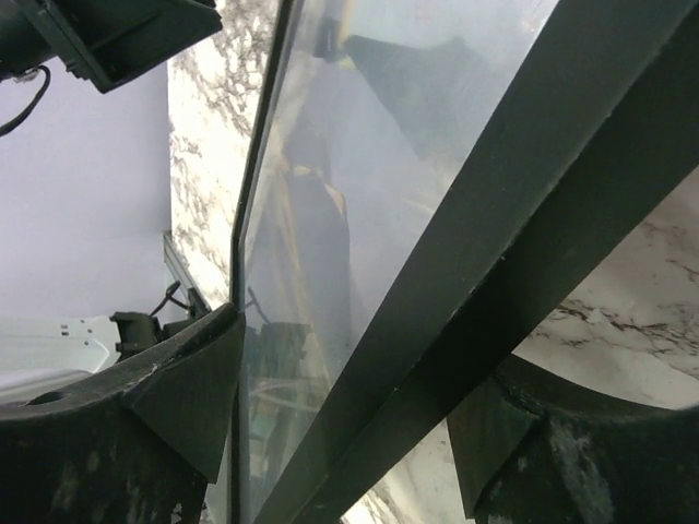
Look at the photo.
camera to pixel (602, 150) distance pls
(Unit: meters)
Pixel (602, 150) sits about 0.061 m away.
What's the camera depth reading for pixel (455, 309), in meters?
Around 0.082 m.
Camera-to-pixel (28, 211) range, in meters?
It's about 0.722 m away.
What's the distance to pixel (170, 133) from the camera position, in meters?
Its depth is about 0.724 m.
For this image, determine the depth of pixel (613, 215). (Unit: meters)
0.068 m from the camera.
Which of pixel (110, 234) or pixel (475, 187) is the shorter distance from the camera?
Pixel (475, 187), I think.
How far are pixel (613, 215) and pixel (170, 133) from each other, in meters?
Around 0.775 m, point to point.
